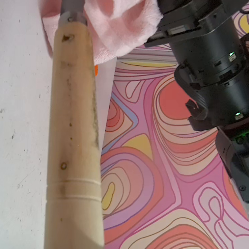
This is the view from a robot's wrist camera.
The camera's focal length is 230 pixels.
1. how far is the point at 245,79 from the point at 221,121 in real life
4.5 cm
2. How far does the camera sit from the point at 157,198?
79.7 cm
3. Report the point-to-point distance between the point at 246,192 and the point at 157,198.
52.9 cm
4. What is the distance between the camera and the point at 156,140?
85.5 cm
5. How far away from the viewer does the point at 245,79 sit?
26.4 cm
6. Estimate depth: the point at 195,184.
81.1 cm
